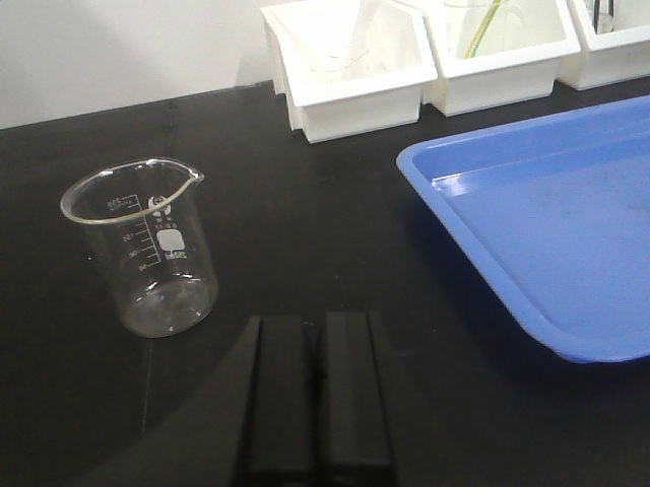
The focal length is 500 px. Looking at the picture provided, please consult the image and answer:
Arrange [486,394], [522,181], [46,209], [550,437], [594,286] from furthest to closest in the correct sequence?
[46,209], [522,181], [594,286], [486,394], [550,437]

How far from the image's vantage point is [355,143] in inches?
21.50

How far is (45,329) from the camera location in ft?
1.168

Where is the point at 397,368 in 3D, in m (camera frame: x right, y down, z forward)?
(0.015, 0.027, 0.095)

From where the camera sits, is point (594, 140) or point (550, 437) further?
point (594, 140)

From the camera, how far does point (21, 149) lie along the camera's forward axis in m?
0.658

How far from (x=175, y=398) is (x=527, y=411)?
192 millimetres

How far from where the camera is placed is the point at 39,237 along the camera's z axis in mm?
464

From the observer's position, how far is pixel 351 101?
1.750 ft

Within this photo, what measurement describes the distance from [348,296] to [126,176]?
17.1 cm

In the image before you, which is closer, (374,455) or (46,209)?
(374,455)

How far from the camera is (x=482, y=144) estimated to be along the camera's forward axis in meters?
0.450

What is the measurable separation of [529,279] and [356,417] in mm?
284

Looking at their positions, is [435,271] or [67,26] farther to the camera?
[67,26]

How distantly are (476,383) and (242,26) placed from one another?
620mm

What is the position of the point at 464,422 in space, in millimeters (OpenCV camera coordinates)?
(75, 101, 257)

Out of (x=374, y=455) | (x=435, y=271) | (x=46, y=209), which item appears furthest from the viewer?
(x=46, y=209)

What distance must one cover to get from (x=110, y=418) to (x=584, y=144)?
44.3cm

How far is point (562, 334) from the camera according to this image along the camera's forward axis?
254 mm

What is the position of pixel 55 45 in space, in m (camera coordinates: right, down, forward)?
(-0.361, -0.249, 0.693)

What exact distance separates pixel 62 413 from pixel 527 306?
27.1cm

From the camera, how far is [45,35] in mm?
684

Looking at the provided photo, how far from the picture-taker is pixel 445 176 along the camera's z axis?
1.485 feet
